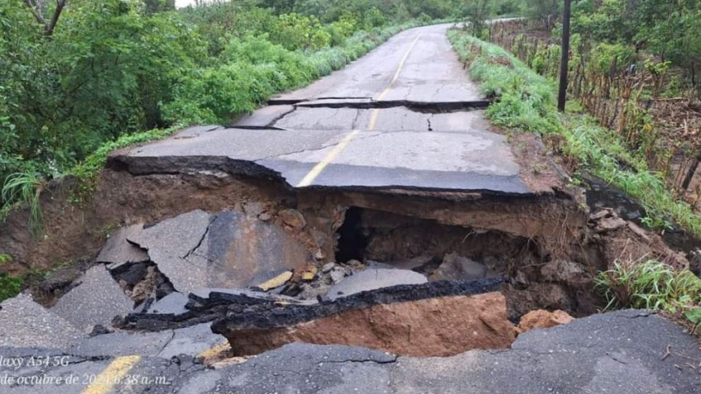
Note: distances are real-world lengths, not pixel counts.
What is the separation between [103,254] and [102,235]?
422mm

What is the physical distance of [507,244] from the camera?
229 inches

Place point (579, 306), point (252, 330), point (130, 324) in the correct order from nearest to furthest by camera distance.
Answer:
point (252, 330) < point (130, 324) < point (579, 306)

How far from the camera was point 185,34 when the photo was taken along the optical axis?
31.7 feet

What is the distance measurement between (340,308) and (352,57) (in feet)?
65.2

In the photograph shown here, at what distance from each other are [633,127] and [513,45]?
17179mm

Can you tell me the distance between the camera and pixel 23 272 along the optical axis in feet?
18.5

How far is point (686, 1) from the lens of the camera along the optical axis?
14526 mm

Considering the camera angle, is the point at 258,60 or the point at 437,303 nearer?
the point at 437,303

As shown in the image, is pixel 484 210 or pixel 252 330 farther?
pixel 484 210

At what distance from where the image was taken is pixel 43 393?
282 centimetres

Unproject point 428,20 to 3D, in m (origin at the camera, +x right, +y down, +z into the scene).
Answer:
(9.84, -22.37, 61.80)

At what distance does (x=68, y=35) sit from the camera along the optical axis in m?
7.65

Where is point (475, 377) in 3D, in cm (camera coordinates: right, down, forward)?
(73, 106, 288)

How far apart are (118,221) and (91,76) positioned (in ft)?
9.47

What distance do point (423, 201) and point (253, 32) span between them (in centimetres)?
1366

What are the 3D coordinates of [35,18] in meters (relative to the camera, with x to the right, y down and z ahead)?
(-5.84, -3.32, 9.00)

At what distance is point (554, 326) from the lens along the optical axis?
3.51m

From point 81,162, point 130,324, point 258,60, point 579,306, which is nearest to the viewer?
point 130,324

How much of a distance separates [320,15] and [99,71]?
1057 inches

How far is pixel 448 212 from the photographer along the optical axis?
18.5 feet

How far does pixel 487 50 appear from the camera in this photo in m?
19.2

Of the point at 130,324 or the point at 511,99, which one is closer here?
the point at 130,324
